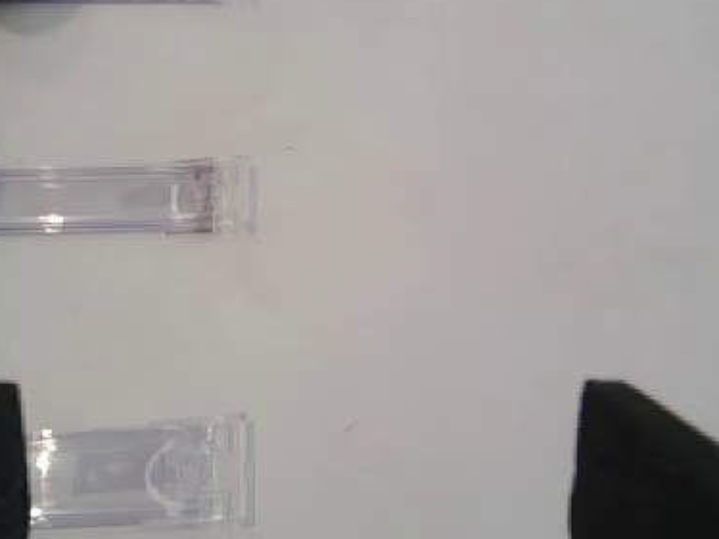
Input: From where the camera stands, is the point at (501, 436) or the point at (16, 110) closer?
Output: the point at (501, 436)
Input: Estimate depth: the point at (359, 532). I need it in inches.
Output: around 12.7 inches
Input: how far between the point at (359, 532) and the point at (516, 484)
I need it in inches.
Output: around 2.3 inches
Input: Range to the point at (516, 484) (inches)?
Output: around 13.2 inches
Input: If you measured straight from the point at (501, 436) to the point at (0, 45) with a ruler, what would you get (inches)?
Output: around 12.0 inches
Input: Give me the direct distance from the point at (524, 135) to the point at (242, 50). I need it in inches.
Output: around 5.6 inches
